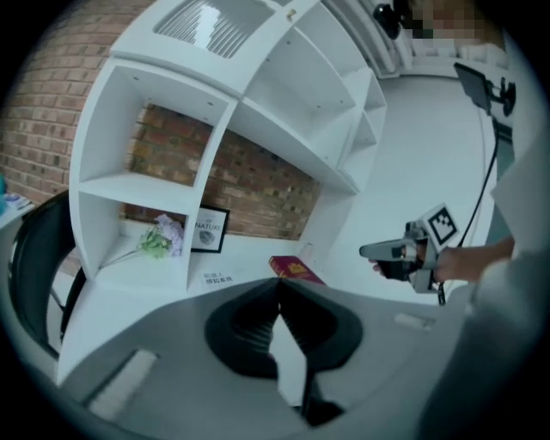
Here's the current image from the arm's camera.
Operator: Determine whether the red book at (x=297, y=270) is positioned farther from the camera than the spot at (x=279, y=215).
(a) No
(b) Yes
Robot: (a)
